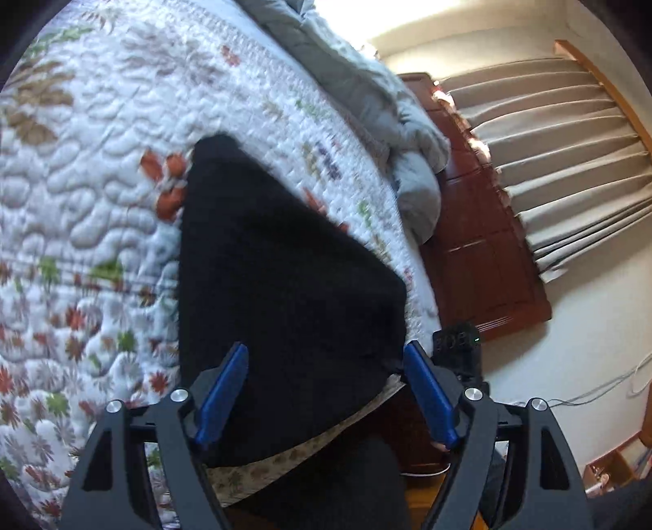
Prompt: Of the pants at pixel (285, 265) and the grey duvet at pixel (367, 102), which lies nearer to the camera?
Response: The pants.

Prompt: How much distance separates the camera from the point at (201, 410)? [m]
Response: 0.066 m.

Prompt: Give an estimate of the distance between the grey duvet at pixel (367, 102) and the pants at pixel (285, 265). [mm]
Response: 757 mm.

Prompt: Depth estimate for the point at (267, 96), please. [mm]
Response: 305 mm.

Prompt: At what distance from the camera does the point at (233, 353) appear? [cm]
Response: 10.3 cm.

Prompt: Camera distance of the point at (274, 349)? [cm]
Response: 15.8 cm.

